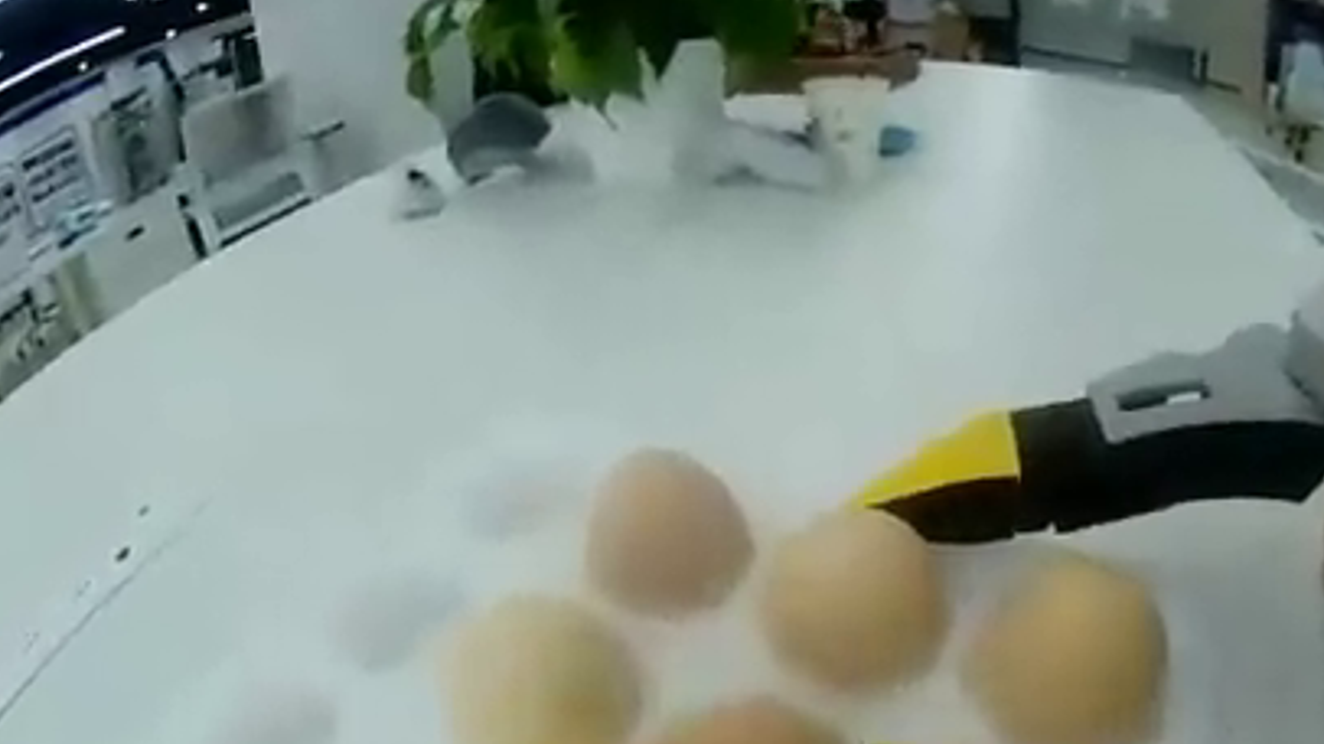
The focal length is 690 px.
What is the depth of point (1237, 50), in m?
4.013
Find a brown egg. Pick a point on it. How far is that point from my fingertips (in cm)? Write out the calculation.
Where the fingertips would meet: pixel (722, 705), depth ~ 12.4 cm
Brown egg: pixel (666, 543), depth ~ 16.0 cm
Forward = object depth - fingertip depth = 16.0 - 12.4 = 3.6 cm
Right of the fingertips ~ -1.4 cm
Down from the fingertips ~ -2.6 cm
Distance = sqrt(forward**2 + right**2 + down**2) = sqrt(3.6**2 + (-1.4)**2 + (-2.6)**2) = 4.7 cm
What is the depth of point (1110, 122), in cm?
80.7
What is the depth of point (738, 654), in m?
0.149
